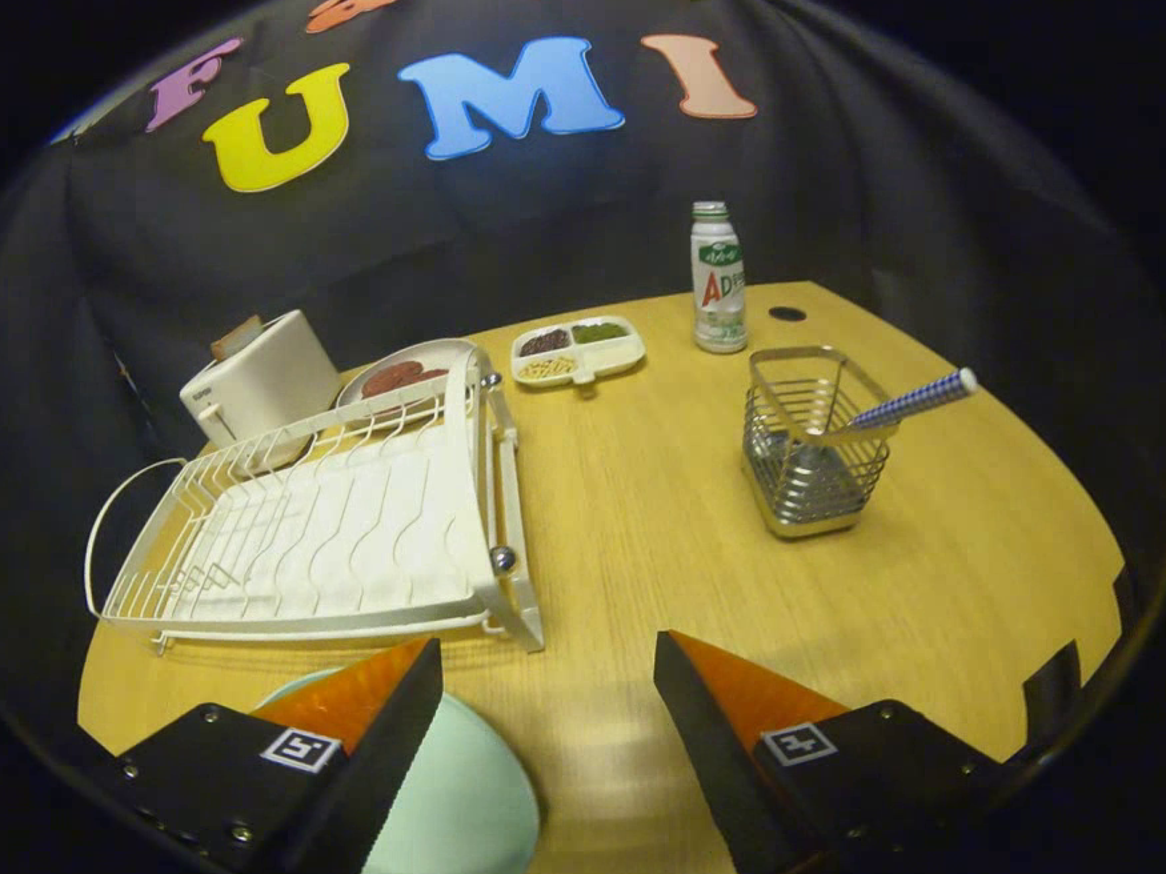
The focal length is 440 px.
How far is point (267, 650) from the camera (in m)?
0.25
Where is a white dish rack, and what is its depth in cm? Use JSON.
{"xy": [328, 537], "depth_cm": 33.3}
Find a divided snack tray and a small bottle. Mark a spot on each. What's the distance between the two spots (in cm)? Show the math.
Divided snack tray: pixel (580, 352), depth ~ 48.2 cm
Small bottle: pixel (718, 279), depth ~ 37.3 cm
Difference across the image ~ 14.8 cm
Depth difference = 48.2 - 37.3 = 10.9 cm
Distance = sqrt(difference across the image**2 + depth difference**2) = sqrt(14.8**2 + 10.9**2) = 18.4 cm
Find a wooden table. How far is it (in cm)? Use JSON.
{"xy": [648, 537], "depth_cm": 27.3}
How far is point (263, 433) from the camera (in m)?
0.43
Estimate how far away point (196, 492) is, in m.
0.43
